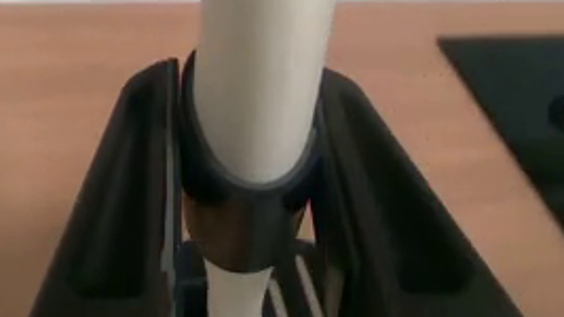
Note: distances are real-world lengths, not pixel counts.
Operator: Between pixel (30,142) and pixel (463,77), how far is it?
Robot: My estimate is 38.5 cm.
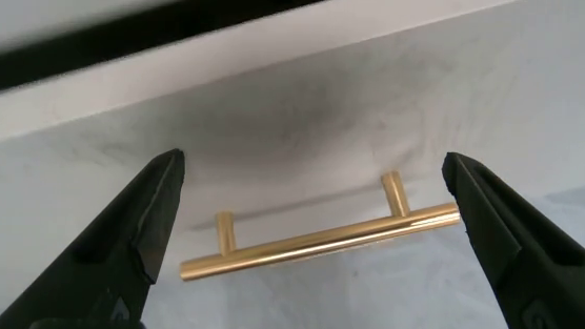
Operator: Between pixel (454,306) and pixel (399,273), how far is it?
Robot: My estimate is 10.0 cm.
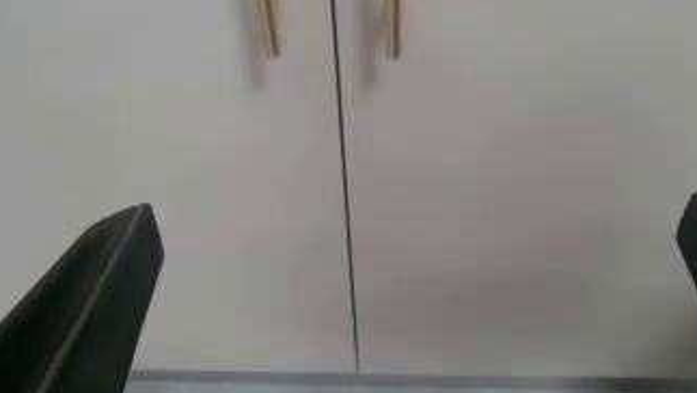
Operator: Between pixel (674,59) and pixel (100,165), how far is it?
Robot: My estimate is 46.4 cm.
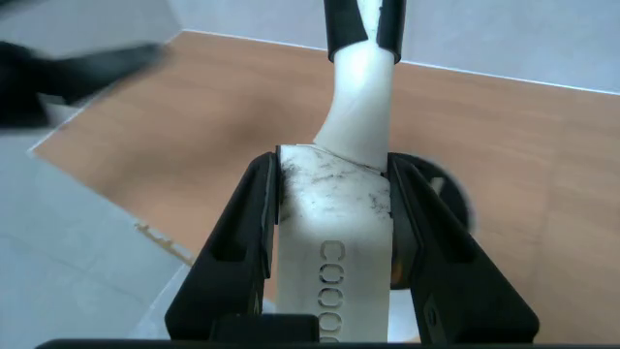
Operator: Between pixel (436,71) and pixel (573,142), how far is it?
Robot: My estimate is 31.5 cm.
